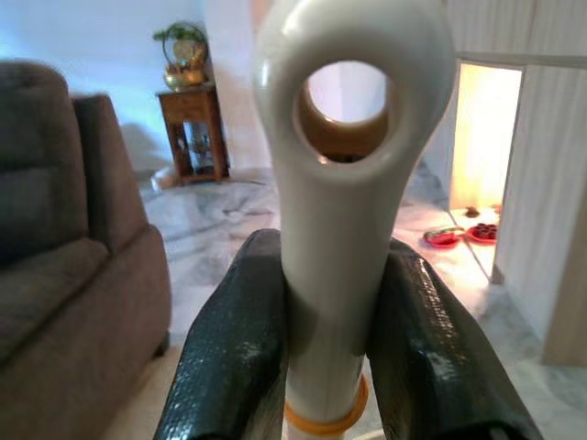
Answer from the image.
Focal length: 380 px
**Question:** Tell me the depth offset from the spot at x=34, y=97 to the spot at x=524, y=79. I need it in inches. Answer in JSON.
**Answer:** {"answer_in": 13}

**Question:** Of the two, the spot at x=359, y=34 and the spot at x=63, y=341, which is closest to the camera? Answer in JSON.
**Answer:** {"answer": "spot at x=359, y=34"}

**Question:** Can you tell how far the spot at x=87, y=164 is from the camera? I need it in inches. Answer in JSON.
**Answer:** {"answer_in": 34}

**Question:** The spot at x=87, y=164 to the spot at x=359, y=34, how far? I need it in inches. Answer in JSON.
**Answer:** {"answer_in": 37}

**Question:** need distance the spot at x=317, y=262 to the spot at x=524, y=72
I need it in inches. Answer in JSON.
**Answer:** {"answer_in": 52}

**Question:** What is the depth value of the spot at x=524, y=72? I need it in inches. Answer in JSON.
**Answer:** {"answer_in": 44}

